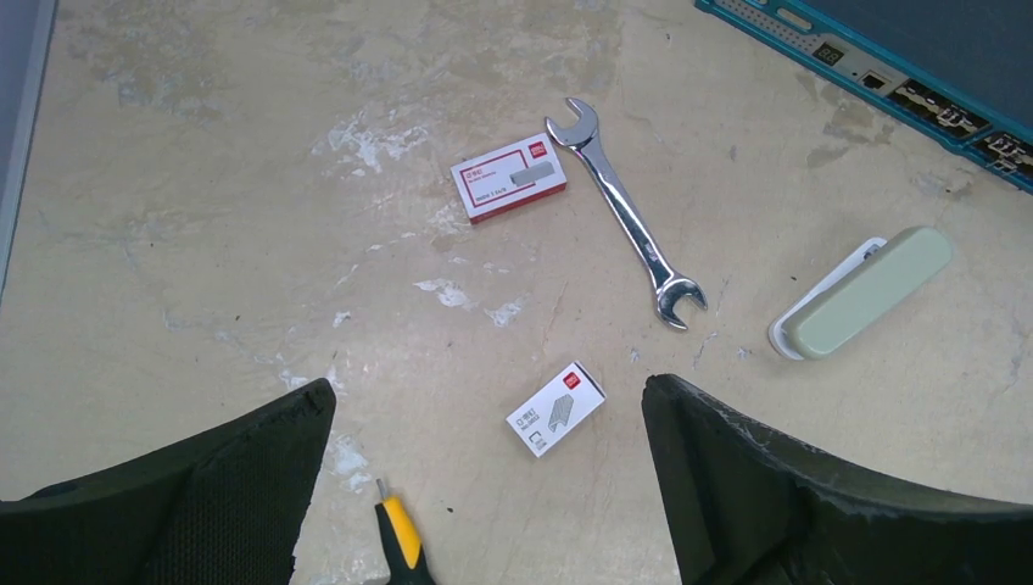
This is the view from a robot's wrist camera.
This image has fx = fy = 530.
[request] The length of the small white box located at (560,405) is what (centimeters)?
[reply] 5.5 centimeters
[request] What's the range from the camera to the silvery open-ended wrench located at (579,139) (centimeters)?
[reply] 35.3 centimeters
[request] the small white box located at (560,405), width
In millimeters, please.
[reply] 29 millimeters
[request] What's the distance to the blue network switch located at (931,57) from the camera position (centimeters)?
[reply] 32.8 centimeters
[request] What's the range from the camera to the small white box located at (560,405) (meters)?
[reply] 0.319 meters
